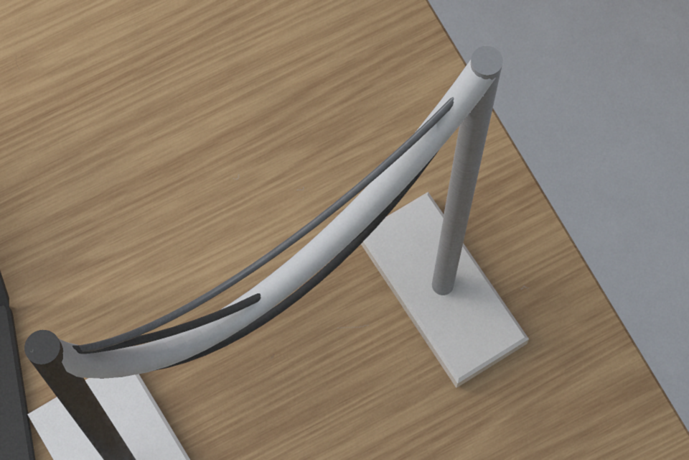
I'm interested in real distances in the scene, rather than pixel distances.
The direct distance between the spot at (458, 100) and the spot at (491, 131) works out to 33.3 centimeters.
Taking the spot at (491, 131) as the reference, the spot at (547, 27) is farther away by 89.0 centimeters.
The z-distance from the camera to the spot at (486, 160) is 100.2 centimeters.
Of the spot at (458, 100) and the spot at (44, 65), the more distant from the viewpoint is the spot at (44, 65).
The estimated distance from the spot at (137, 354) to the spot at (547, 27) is 124.7 centimeters.
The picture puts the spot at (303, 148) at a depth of 100.5 centimeters.
